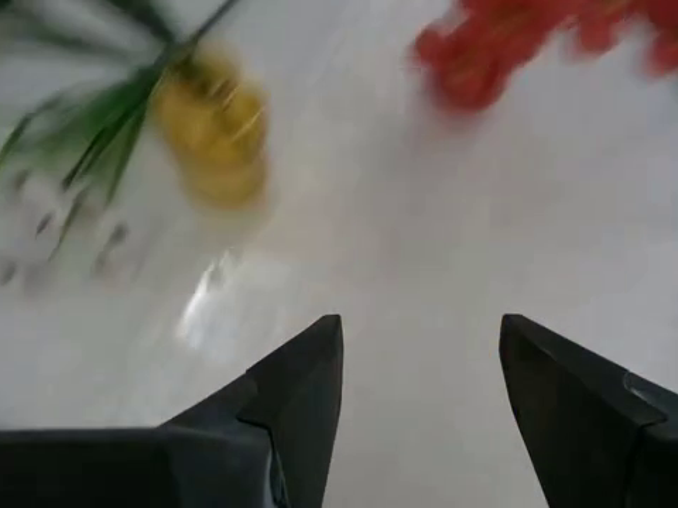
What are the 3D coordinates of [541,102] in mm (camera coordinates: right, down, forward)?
(193, -145, 420)

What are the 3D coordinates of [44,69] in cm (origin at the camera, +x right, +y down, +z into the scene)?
(-21.4, -13.4, 35.2)

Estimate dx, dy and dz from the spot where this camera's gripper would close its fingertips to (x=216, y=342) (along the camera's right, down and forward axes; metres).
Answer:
(-0.103, 0.041, 0.214)

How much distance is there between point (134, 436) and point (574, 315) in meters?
0.404

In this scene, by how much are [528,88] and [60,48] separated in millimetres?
393

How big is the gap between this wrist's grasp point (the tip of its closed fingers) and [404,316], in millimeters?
245

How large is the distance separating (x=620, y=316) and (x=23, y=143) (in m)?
0.489

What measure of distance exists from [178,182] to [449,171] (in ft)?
0.714

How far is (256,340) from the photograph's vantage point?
32.7cm

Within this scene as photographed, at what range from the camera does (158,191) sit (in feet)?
1.127

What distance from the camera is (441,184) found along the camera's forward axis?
385 millimetres

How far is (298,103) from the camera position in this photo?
1.249ft

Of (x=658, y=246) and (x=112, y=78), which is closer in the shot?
(x=112, y=78)

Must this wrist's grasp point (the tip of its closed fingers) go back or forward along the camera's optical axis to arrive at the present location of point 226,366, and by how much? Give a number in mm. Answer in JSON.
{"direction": "forward", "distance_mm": 211}

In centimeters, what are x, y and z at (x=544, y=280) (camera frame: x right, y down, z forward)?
(17.7, 2.2, 37.9)

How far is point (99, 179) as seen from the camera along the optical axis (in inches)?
13.31

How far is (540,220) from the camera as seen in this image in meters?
0.392

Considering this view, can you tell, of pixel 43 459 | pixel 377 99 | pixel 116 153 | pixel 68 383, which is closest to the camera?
pixel 43 459

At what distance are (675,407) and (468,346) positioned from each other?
0.303 m

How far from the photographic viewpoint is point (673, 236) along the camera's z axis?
41.1 cm

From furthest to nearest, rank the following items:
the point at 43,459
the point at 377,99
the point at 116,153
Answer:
the point at 377,99 → the point at 116,153 → the point at 43,459

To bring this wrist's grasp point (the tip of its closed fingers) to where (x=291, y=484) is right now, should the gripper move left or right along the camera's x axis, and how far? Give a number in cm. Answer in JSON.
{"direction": "left", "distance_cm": 2.7}

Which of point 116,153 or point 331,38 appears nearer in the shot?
point 116,153

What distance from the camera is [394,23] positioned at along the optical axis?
41.5cm

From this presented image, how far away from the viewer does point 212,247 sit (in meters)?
0.339

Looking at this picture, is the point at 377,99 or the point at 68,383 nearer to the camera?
the point at 68,383

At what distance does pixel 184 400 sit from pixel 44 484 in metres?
0.291
